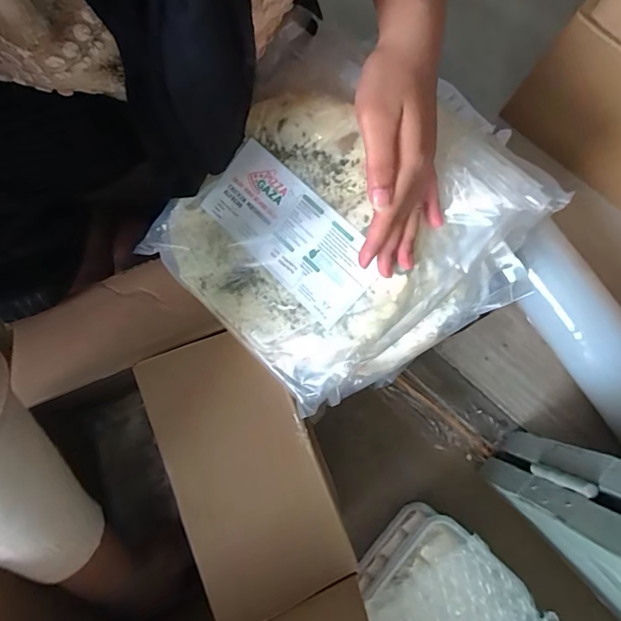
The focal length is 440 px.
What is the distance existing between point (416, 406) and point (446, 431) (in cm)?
4.5

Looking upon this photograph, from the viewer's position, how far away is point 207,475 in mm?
346

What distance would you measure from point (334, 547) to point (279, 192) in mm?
284

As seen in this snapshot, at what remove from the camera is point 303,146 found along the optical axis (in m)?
0.331

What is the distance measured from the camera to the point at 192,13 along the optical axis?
167 mm

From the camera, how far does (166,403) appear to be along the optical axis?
1.144 ft

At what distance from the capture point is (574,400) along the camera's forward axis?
0.526 metres

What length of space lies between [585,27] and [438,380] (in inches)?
15.41

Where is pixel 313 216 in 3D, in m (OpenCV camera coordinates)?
(0.002, -0.073, 0.334)

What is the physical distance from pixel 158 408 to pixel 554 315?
1.393 ft

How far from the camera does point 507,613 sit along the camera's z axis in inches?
15.92

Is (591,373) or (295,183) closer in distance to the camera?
(295,183)

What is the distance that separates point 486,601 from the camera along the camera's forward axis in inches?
15.95

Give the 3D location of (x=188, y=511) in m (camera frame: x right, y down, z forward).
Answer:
(-0.093, 0.152, 0.335)

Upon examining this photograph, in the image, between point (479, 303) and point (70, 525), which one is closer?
point (70, 525)

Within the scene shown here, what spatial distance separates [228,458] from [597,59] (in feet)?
1.724

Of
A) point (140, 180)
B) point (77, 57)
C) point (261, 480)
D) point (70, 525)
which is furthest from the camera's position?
point (140, 180)

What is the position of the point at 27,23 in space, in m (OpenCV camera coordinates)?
(-0.116, -0.117, 0.170)

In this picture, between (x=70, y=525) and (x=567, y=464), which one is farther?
(x=567, y=464)

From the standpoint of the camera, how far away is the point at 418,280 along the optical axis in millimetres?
321

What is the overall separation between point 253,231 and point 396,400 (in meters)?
0.292

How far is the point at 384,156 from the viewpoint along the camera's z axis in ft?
0.832

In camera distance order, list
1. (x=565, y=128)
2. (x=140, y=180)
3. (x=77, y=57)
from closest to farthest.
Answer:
(x=77, y=57) → (x=140, y=180) → (x=565, y=128)
